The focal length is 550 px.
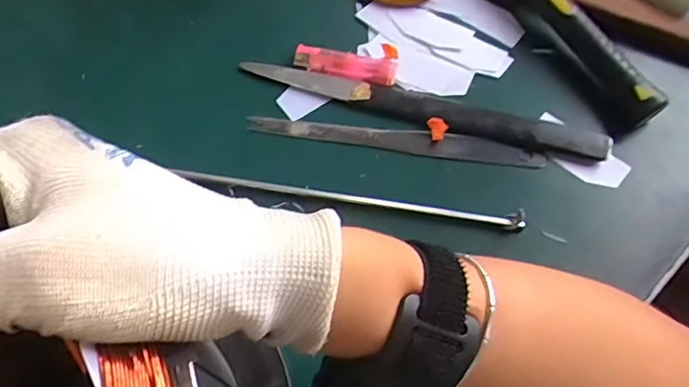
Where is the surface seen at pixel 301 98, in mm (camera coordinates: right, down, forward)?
(-32, -71, 406)

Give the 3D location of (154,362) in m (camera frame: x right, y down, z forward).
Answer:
(-0.060, 0.053, 0.173)

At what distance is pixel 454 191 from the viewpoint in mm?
376

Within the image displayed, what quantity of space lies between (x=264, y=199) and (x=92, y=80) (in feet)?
0.57

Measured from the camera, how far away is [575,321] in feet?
0.76

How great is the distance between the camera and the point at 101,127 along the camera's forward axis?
0.40 metres

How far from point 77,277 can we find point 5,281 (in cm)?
1.8

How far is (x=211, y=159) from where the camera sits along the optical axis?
0.39 m

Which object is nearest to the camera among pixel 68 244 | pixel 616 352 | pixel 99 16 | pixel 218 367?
pixel 68 244

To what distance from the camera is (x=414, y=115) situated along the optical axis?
0.40 metres

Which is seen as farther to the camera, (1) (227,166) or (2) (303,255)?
(1) (227,166)

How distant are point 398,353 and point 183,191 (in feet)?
0.32

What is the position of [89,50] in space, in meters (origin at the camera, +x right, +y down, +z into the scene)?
(-0.201, -0.113, 0.434)

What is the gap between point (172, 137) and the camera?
39.8 cm

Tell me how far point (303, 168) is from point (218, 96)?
0.297 feet

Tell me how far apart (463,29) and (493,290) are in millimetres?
277

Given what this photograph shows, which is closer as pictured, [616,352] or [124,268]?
[124,268]

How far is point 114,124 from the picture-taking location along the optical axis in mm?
404

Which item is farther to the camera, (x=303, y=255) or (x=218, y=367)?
(x=218, y=367)

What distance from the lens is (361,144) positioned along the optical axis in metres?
0.39

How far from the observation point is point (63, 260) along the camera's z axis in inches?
5.67

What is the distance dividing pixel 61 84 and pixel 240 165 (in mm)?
163

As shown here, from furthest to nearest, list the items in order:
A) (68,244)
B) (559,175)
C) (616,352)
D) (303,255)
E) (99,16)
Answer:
1. (99,16)
2. (559,175)
3. (616,352)
4. (303,255)
5. (68,244)
